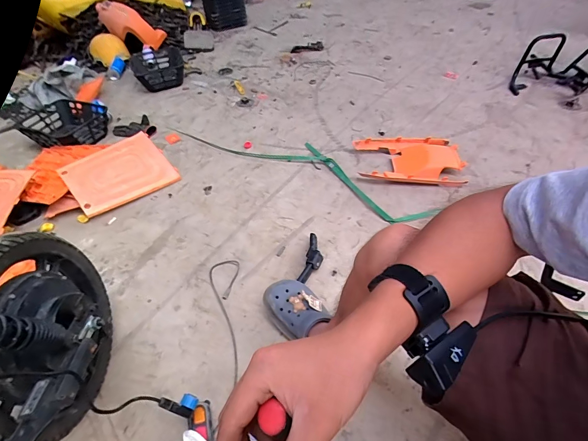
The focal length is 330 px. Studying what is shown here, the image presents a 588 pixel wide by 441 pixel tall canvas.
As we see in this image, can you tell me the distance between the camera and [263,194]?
1149 mm

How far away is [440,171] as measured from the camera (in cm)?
115.0

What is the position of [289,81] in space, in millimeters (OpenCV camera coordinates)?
(-22, -755, 1776)

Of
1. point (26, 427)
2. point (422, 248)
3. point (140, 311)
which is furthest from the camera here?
point (140, 311)

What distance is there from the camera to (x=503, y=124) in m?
1.403

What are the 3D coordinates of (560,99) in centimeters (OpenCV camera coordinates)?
(124.9, -56.8, 153.2)

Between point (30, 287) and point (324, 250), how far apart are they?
2.237 ft

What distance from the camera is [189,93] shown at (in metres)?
1.745

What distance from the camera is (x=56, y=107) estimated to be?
5.000ft

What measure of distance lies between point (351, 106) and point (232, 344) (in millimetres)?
1264

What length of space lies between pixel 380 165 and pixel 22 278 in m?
1.093

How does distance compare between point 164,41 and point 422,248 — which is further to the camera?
point 164,41

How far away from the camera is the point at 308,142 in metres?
1.356

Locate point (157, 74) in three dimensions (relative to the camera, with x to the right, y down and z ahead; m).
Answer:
(-0.740, -0.792, 1.774)

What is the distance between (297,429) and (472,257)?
0.206 meters

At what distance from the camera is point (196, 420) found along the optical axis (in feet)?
2.117

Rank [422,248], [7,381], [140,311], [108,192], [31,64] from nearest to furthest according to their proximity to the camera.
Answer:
[422,248] < [7,381] < [140,311] < [108,192] < [31,64]

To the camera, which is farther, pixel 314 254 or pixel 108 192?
pixel 108 192

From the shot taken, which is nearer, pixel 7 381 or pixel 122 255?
pixel 7 381

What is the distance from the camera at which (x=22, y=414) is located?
45.3 centimetres

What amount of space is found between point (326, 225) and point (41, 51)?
2.338 meters

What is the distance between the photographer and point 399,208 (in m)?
1.055

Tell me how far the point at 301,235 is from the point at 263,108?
0.840m
